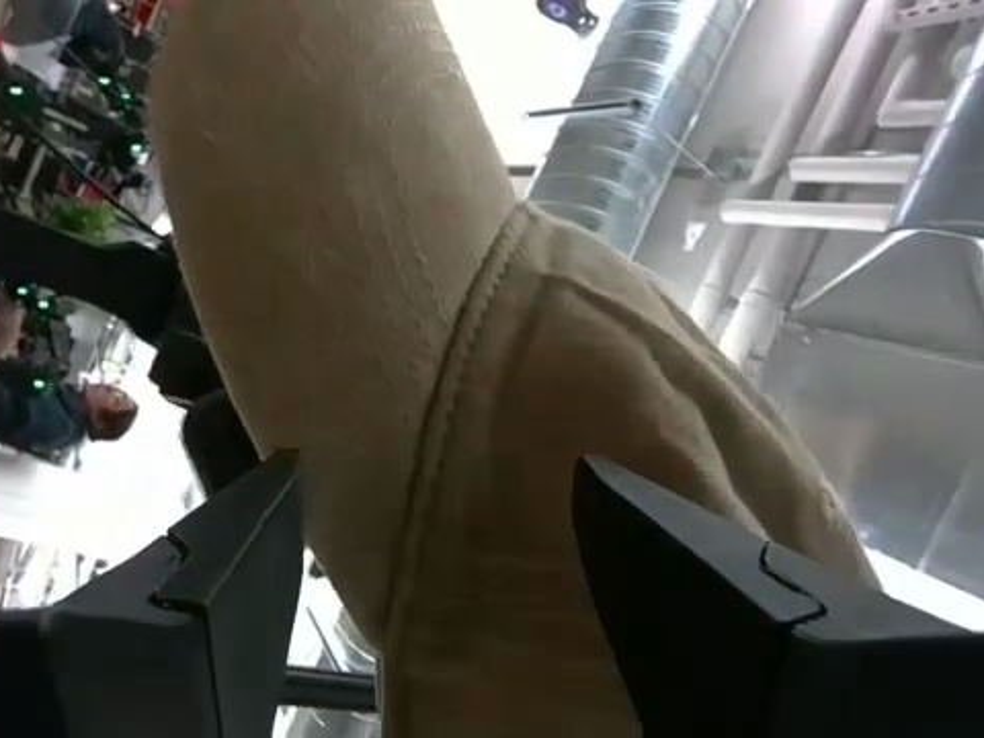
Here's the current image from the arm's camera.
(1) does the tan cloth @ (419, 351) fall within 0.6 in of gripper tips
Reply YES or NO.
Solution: NO.
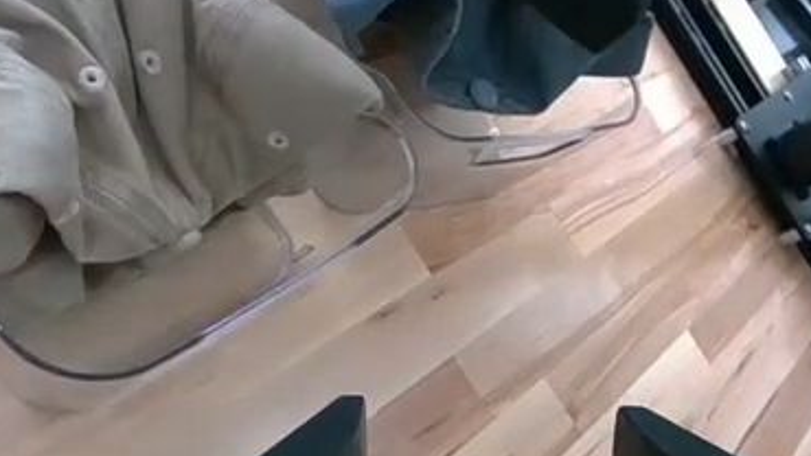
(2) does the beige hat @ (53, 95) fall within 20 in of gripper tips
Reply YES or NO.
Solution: YES.
